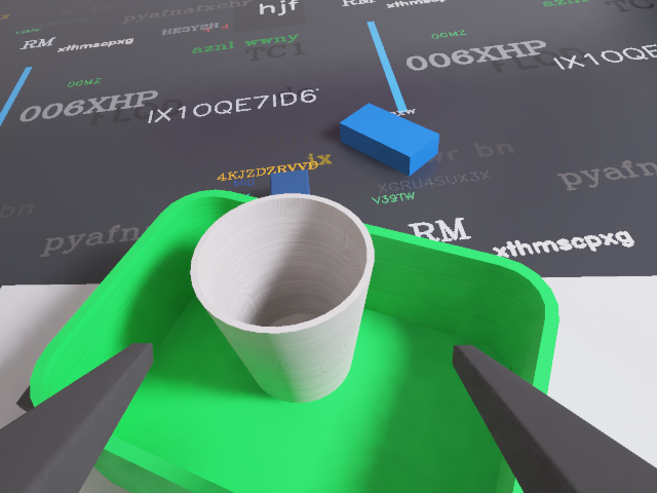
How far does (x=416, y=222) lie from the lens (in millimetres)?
372

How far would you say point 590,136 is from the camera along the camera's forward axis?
42.2cm

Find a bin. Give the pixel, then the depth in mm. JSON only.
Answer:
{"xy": [338, 434], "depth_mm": 268}

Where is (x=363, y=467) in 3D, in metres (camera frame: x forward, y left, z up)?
(0.257, -0.017, -0.106)

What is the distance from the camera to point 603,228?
357mm

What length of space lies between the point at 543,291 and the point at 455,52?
353 mm

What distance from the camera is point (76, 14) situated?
658mm

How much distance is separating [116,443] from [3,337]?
17.4cm

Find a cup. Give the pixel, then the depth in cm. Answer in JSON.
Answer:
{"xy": [287, 285], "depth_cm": 30.0}

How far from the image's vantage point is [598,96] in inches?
18.02

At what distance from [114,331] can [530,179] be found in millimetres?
300

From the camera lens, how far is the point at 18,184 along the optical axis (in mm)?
432

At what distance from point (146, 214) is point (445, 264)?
0.779 feet

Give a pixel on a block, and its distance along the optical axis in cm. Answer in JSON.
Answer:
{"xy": [389, 139], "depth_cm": 40.8}

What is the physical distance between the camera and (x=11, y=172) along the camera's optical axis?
1.457 ft

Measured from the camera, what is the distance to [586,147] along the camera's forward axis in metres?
0.414

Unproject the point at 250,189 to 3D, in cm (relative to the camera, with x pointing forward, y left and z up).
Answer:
(40.7, 6.0, 4.4)
